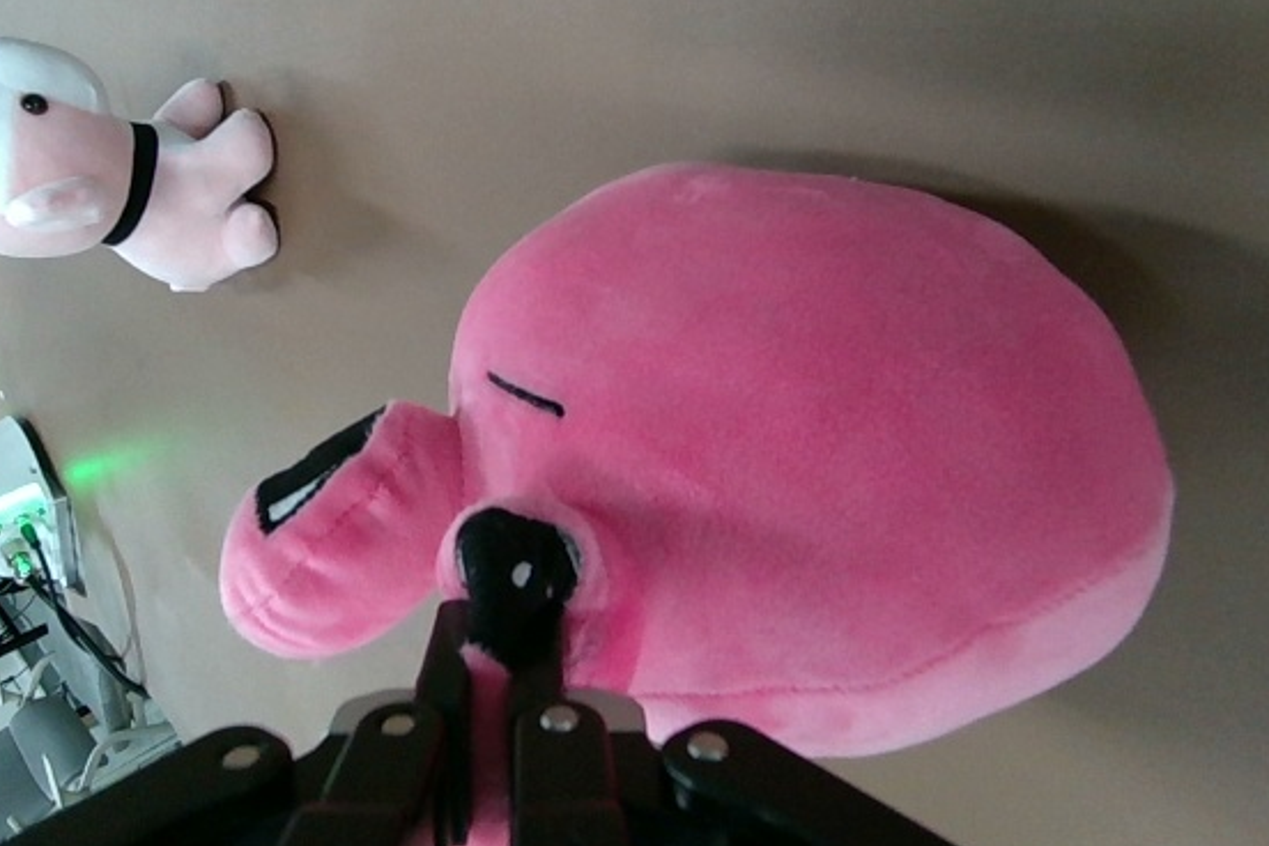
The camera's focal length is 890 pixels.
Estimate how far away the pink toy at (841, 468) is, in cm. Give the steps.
Actual size ~ 16.6 cm
Edge pixels: (372, 418), (1168, 503)
Size in pixels = sqrt((1168 - 372)**2 + (503 - 418)**2) = 801 px
Depth = focal length * actual size / size in pixels = 890 * 16.6 / 801 = 18.4 cm
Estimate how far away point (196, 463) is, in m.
0.744
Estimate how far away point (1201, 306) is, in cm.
22.5
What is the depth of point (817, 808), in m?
0.097
